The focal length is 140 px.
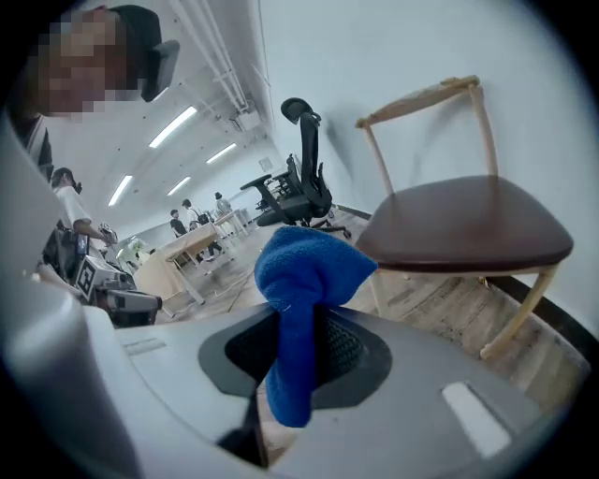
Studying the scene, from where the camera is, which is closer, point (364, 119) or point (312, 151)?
point (364, 119)

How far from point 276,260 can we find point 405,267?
0.205 m

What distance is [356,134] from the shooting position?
0.749 meters

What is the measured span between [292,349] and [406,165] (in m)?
0.793

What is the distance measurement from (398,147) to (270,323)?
802 millimetres

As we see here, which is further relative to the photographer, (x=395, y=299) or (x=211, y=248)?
(x=211, y=248)

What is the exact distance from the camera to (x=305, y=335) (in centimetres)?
8.5

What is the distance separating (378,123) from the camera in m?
0.538

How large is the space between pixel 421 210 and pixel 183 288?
6.352 ft

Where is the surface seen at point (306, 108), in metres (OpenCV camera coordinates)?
(0.049, -0.896, 0.795)

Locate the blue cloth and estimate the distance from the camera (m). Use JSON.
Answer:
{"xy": [308, 267], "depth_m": 0.089}

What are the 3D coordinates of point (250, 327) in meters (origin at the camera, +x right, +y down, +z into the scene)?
(-0.026, 0.048, 0.064)

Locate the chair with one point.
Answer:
(465,225)

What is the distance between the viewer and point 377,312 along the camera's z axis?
20.09 inches

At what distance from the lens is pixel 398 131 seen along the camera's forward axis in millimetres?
463

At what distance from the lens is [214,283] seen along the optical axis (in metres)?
1.795

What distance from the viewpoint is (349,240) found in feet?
3.729

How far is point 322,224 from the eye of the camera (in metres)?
1.517

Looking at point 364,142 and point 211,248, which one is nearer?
point 364,142
